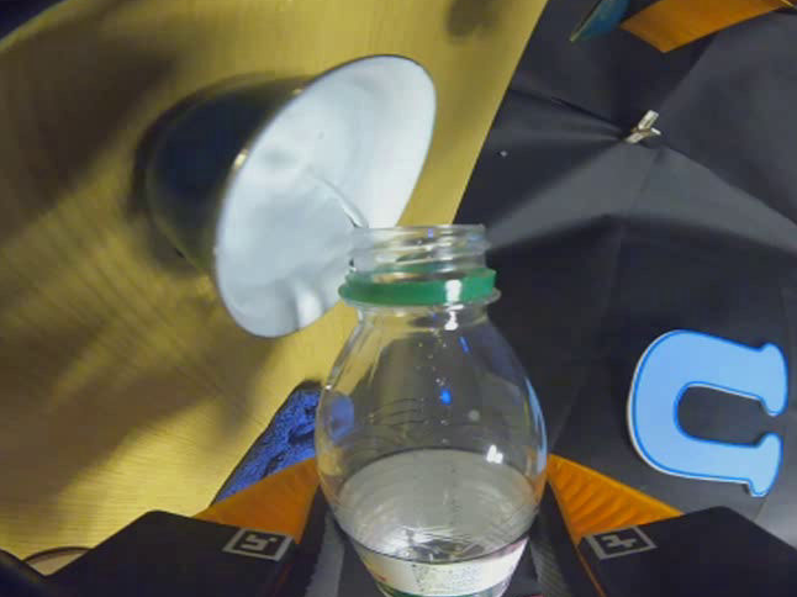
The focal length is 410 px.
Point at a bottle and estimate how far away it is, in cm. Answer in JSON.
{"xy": [429, 416], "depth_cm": 9.0}
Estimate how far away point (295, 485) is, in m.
0.114
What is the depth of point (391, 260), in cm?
8.7
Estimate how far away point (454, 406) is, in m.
0.090
